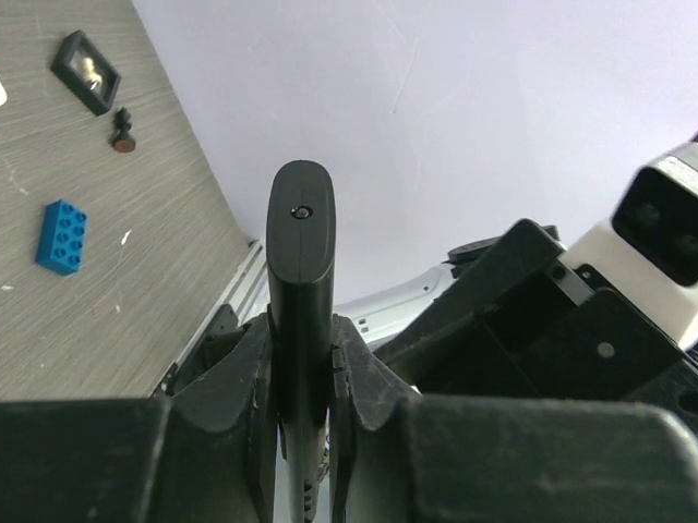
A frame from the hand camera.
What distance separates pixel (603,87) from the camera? Roughly 0.71 m.
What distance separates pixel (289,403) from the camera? Roughly 0.11 m.
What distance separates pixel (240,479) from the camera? Roughly 0.06 m.
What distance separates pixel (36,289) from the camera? Roughly 0.39 m.
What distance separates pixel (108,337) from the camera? Roughly 0.45 m.
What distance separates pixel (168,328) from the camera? Roughly 0.55 m.
